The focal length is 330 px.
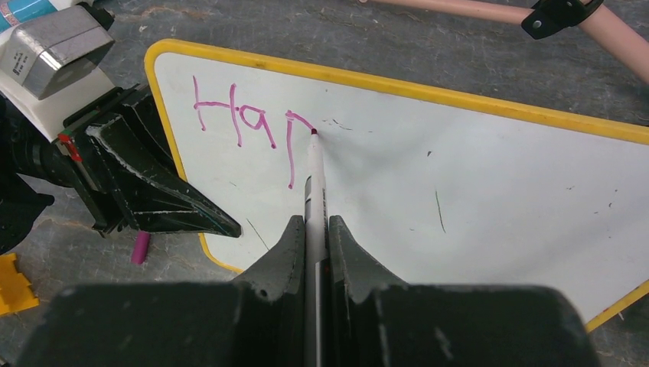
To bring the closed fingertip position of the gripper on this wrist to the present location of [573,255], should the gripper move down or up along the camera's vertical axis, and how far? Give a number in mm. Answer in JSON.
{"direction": "down", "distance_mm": 23}

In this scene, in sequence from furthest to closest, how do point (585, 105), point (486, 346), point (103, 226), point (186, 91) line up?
point (585, 105)
point (103, 226)
point (186, 91)
point (486, 346)

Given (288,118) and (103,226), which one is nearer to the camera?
(288,118)

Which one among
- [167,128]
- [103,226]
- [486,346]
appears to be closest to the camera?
[486,346]

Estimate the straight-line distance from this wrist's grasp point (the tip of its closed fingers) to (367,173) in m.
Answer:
0.054

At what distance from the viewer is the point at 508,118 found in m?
0.146

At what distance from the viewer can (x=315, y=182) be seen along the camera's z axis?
0.497 feet

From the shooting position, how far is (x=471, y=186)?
176 millimetres

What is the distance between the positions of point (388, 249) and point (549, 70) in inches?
9.98

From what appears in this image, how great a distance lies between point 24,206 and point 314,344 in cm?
29.4

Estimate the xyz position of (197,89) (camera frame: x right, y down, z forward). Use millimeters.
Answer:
(-71, -53, 185)

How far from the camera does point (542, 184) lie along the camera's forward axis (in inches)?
6.38

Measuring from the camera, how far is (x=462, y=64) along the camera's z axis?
33.4cm

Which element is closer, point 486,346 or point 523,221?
point 486,346

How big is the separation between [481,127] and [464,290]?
0.137 meters

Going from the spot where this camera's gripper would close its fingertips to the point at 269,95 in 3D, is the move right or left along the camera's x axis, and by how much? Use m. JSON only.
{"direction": "left", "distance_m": 0.027}

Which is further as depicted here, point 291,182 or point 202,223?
point 202,223

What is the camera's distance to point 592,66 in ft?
1.037

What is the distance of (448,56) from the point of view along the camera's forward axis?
33.7cm

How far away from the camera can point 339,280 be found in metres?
0.081

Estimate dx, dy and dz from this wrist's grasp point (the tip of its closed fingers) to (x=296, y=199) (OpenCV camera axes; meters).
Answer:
(-0.016, -0.007, 0.073)

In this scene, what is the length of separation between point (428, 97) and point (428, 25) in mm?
240

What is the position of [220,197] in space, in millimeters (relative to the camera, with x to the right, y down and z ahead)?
(-76, 9, 245)

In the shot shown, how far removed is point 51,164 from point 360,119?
21.9cm

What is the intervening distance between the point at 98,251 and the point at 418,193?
0.345 meters

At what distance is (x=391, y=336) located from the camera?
3.6cm

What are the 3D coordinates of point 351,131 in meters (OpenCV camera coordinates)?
(0.015, -0.028, 0.174)
